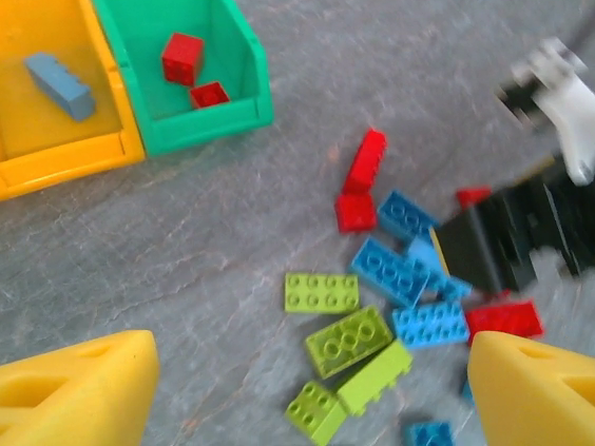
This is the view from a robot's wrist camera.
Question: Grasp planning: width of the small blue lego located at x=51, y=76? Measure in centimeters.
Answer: 3

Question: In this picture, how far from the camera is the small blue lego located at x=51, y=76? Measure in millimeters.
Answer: 369

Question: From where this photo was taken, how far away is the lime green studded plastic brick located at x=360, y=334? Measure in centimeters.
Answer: 33

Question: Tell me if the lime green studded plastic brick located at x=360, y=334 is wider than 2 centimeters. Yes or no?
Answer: yes

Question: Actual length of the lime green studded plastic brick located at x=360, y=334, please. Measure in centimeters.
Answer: 7

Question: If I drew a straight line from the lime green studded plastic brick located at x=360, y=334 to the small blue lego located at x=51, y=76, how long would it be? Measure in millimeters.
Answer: 351

